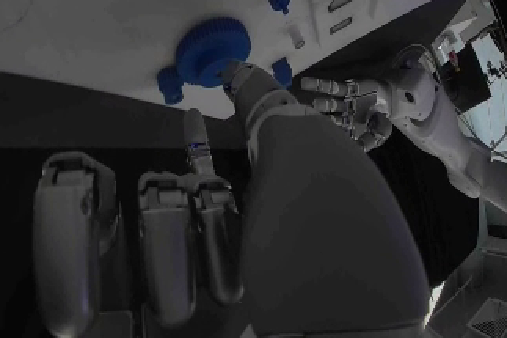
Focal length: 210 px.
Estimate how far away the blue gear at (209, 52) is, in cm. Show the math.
Actual size ≈ 5.7 cm
Endpoints: (182, 79), (240, 24)
Apparent size = √((240 - 182)² + (79 - 24)²) = 80 px
Distance = focal length · actual size / apparent size = 210 · 5.7 / 80 = 15.0 cm
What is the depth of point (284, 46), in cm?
20.7
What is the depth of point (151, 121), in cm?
23.9
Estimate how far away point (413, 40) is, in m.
0.33
